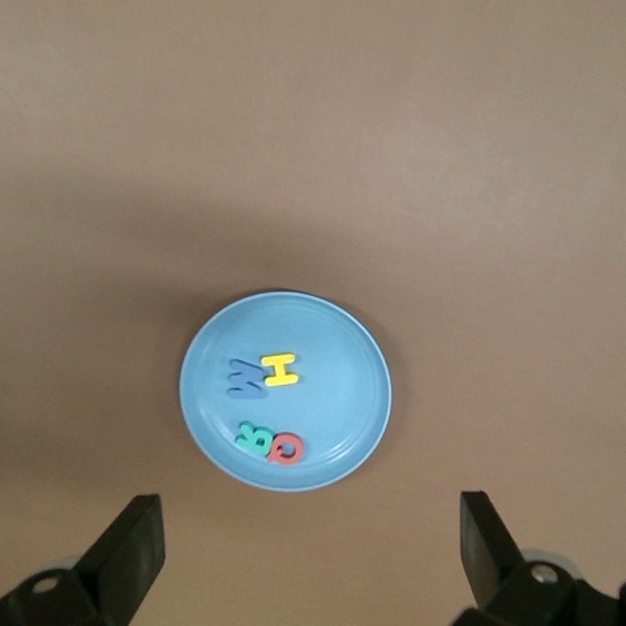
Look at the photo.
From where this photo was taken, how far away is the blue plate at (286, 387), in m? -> The camera sees the blue plate at (286, 387) at a depth of 0.489 m.
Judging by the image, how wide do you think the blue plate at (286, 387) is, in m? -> Side to side, the width of the blue plate at (286, 387) is about 0.197 m.
